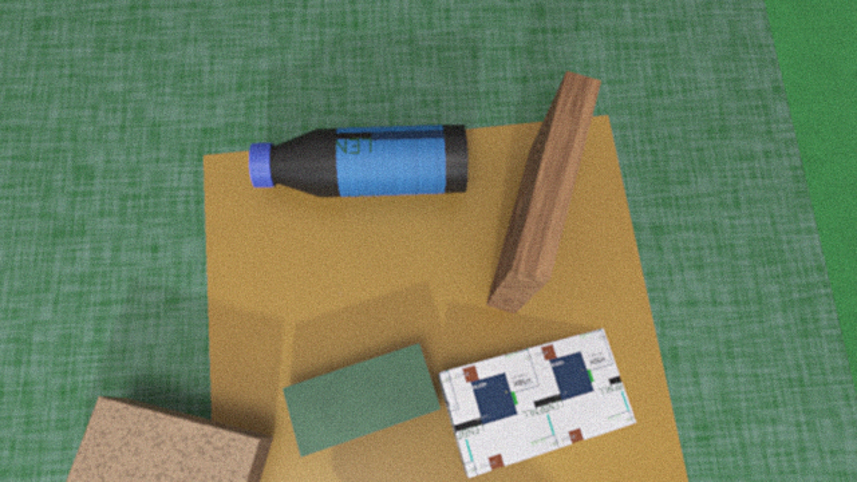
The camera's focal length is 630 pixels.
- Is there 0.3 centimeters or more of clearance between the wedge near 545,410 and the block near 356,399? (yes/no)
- yes
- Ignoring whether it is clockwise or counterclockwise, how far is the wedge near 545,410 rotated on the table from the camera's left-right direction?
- 16 degrees
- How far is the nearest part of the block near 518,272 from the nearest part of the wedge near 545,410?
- 2.5 centimeters
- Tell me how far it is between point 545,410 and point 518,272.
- 12.0 centimeters
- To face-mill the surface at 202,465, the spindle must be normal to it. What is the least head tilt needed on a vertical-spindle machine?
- 0 degrees
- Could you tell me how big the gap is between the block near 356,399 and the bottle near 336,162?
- 10.1 centimeters
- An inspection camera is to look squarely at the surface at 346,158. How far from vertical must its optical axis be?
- 17 degrees
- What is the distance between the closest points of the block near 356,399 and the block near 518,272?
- 5.4 centimeters
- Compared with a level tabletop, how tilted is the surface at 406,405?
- 0 degrees
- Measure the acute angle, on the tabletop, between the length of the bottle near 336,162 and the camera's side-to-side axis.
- 3 degrees
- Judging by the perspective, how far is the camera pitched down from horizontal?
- 74 degrees
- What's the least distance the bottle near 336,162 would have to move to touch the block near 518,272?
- 3.5 centimeters
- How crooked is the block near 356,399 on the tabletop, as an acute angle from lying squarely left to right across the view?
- 18 degrees
